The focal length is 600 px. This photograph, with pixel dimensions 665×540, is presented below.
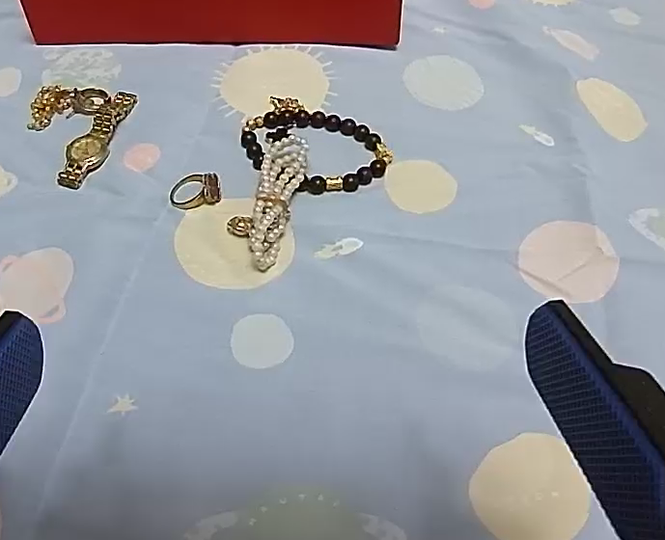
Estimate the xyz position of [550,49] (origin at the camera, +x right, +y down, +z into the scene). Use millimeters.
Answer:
(140, -131, 337)

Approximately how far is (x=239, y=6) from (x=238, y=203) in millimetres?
125

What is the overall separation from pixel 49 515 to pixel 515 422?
0.17m

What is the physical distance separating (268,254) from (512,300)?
0.348ft

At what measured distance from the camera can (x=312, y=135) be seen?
0.30 metres

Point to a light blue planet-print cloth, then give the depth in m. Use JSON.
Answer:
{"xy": [664, 185], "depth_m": 0.279}

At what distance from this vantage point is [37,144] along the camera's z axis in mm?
288

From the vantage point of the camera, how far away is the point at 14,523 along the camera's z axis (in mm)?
185

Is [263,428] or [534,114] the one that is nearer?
[263,428]

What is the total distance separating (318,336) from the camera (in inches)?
9.30

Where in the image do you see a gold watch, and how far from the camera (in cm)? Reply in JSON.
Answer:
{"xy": [90, 143], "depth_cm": 28.6}

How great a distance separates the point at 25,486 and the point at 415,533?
141 mm

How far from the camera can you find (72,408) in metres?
0.21

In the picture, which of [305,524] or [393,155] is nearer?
[305,524]

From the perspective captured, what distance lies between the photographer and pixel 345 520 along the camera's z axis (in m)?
0.20

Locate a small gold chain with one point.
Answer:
[47, 104]

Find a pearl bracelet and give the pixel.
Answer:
(275,201)

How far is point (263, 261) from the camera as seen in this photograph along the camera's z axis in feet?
0.82

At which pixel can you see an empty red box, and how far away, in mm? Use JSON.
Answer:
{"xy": [220, 7], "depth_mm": 312}

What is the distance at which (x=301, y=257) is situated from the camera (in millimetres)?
256

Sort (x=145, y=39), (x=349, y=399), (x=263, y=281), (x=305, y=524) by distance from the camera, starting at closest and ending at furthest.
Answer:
(x=305, y=524) < (x=349, y=399) < (x=263, y=281) < (x=145, y=39)

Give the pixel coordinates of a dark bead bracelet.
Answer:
[335, 138]

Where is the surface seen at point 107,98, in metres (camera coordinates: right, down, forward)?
(-0.126, -0.093, 0.305)
